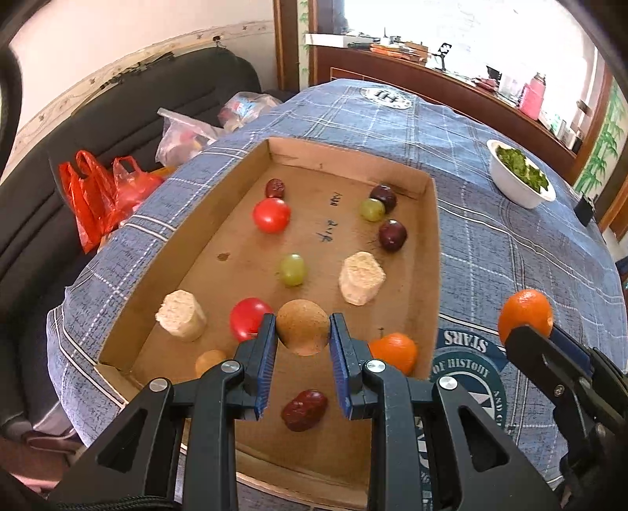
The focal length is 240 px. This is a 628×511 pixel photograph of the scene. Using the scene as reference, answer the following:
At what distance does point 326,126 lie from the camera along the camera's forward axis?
1.184ft

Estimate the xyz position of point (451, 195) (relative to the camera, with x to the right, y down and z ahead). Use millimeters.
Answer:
(197, -81, 269)

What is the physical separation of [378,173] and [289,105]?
0.922ft

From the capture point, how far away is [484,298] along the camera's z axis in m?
0.184

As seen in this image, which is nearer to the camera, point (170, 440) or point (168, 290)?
point (170, 440)

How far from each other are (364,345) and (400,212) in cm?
19.1

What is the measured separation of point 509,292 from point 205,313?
0.976 feet

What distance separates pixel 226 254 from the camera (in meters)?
0.212

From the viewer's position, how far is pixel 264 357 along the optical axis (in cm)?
8.7

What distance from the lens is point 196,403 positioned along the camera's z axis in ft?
0.193

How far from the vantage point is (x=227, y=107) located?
2.580ft

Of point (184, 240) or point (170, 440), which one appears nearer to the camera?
point (170, 440)

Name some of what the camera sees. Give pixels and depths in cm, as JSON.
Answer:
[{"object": "box", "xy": [429, 251], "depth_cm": 18.9}, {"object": "brown fruit", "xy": [302, 328], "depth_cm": 10.7}]

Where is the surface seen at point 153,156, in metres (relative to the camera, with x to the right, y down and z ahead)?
(-0.590, -0.403, 0.771)

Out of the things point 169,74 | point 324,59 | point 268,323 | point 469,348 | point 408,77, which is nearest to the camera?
point 268,323

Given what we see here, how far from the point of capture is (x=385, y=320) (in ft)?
0.577

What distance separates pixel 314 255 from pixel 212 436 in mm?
173

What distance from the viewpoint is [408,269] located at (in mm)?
203
